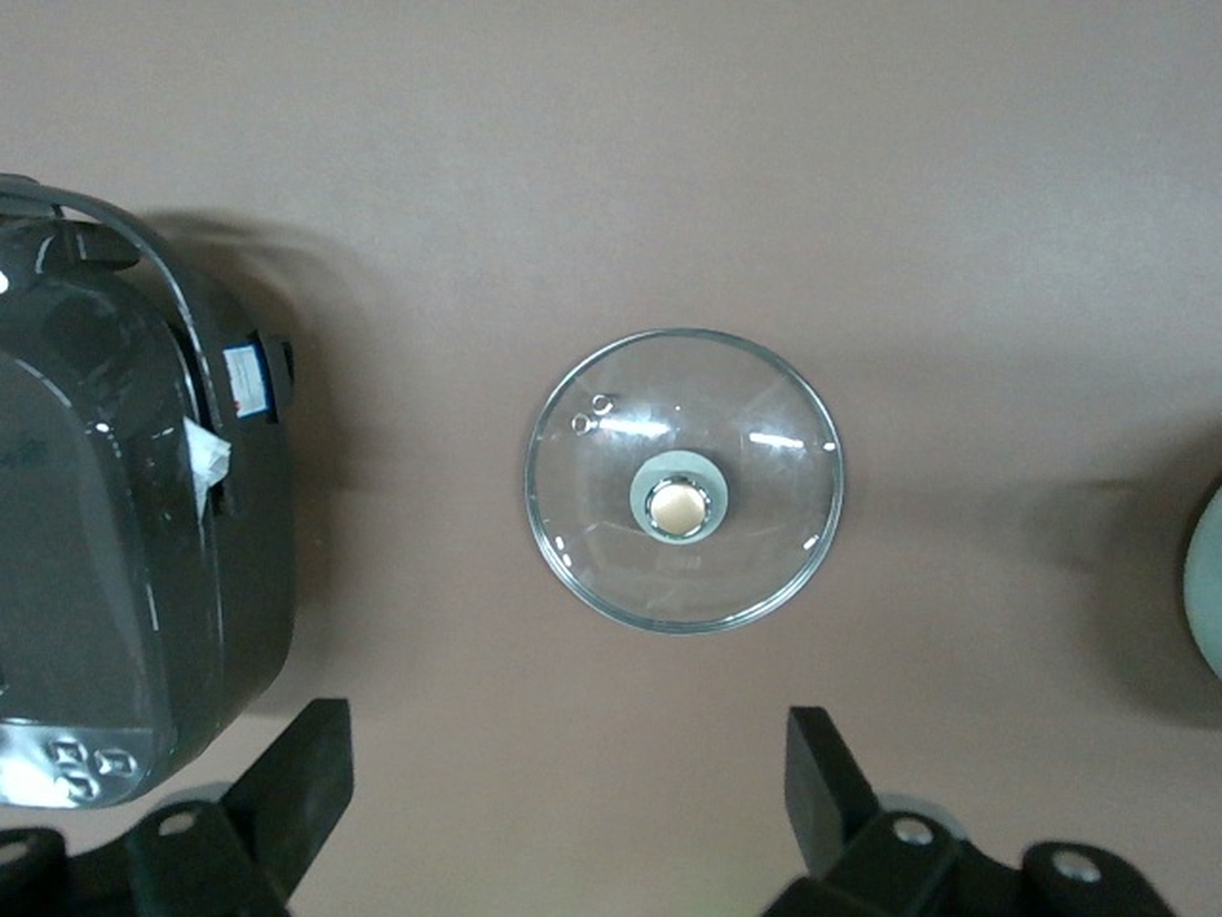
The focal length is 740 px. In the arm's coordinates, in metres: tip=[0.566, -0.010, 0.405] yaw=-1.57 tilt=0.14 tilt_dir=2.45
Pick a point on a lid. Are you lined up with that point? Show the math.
Lid: at (684, 463)
Spot straight below the gripper: (651, 444)
Error right in the picture ≈ 0.025 m
Error up in the picture ≈ -0.008 m
Picture right, in the arm's axes = (cos(yaw), sin(yaw)) = (cos(-1.57), sin(-1.57)) = (0.001, -1.000)
Picture up, in the arm's axes = (-sin(yaw), cos(yaw)) = (1.000, 0.001)
Move = error right · picture right + error up · picture up = 0.025 · (0.001, -1.000) + (-0.008) · (1.000, 0.001) = (-0.008, -0.025) m
Target = tip + move = (0.566, -0.010) + (-0.008, -0.025) = (0.558, -0.035) m
Distance to move = √((-0.008)² + (-0.025)²) = 0.026 m
Lined up (within 0.02 m)? 0.026 ≥ 0.02, so no
